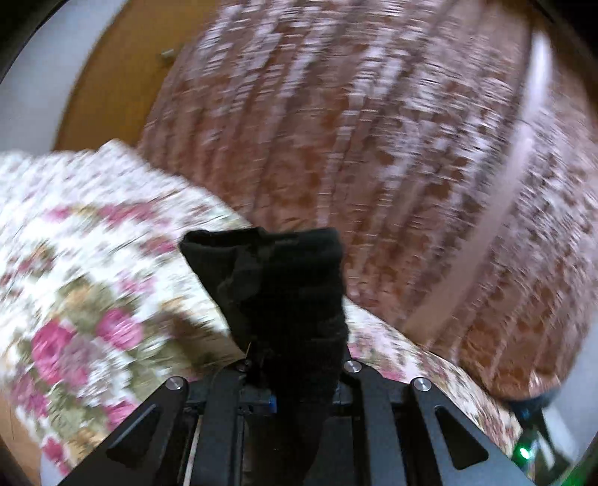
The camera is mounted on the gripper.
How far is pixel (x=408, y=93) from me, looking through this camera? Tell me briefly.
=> Roughly 15.9 in.
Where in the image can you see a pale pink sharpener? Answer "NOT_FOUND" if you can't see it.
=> NOT_FOUND
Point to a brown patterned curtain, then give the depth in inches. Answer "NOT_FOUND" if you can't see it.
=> (x=373, y=150), 19.0 in
